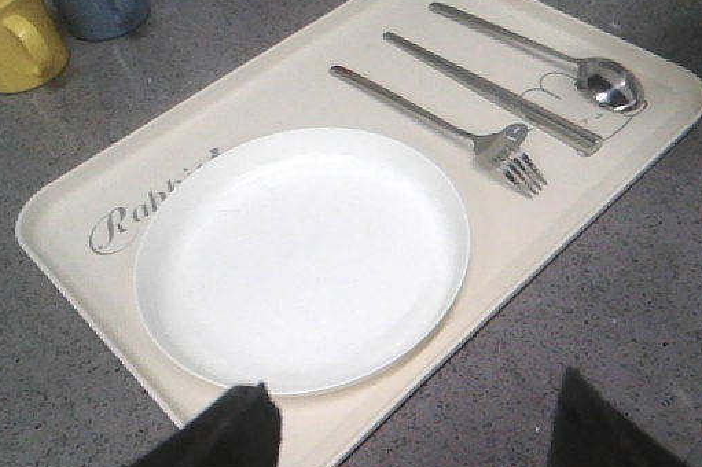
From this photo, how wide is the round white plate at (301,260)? 181 mm
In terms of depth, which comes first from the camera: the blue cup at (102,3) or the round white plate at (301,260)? the round white plate
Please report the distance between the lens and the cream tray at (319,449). 320 mm
